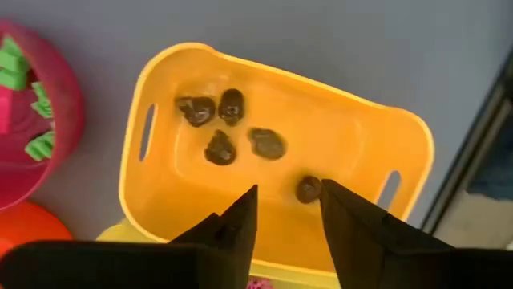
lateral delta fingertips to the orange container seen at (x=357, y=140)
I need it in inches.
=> 2.4 inches to the right.
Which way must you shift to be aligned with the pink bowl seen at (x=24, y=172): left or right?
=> Left.
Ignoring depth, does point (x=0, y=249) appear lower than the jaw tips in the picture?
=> Yes.
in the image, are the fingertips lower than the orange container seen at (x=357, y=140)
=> Yes.
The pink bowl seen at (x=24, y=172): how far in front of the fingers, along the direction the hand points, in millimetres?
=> 62 millimetres.
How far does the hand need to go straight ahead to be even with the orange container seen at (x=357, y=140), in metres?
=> 0.083 metres.
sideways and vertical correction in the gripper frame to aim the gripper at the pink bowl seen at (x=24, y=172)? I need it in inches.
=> 6.7 inches to the left, 0.8 inches down.
